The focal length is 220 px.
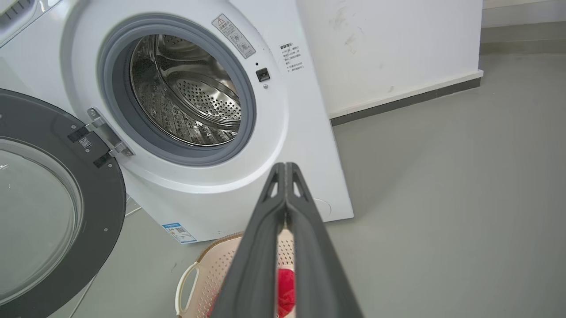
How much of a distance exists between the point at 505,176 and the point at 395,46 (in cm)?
59.8

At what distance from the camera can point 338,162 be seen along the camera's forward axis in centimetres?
50.6

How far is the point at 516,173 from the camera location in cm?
57.4

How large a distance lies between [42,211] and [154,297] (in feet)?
1.47

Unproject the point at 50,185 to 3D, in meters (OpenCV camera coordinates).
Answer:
(-0.463, 0.057, 0.421)

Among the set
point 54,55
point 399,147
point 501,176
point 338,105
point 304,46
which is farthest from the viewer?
point 338,105

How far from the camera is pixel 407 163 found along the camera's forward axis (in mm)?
754

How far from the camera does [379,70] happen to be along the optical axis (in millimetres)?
923

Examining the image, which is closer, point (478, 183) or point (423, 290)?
point (423, 290)

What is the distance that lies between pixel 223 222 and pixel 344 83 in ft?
2.50

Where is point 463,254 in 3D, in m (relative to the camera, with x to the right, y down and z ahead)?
(0.421, 0.224, 0.483)

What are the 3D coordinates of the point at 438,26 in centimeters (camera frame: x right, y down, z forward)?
(60.8, -50.3, 80.8)

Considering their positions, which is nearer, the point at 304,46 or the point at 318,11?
the point at 304,46

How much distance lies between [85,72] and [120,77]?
64mm

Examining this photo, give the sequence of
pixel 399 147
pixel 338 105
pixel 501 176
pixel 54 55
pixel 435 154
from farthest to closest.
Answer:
1. pixel 338 105
2. pixel 399 147
3. pixel 435 154
4. pixel 501 176
5. pixel 54 55

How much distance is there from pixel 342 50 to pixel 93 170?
0.92 m

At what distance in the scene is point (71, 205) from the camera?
1.480ft

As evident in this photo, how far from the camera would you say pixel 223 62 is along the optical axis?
40.9 centimetres

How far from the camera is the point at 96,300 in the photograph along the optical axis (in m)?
0.77

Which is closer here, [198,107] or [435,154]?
[435,154]

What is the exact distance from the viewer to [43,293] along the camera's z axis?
0.41 meters

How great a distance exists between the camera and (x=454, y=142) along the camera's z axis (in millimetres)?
746

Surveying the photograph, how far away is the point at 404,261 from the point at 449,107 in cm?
73.0
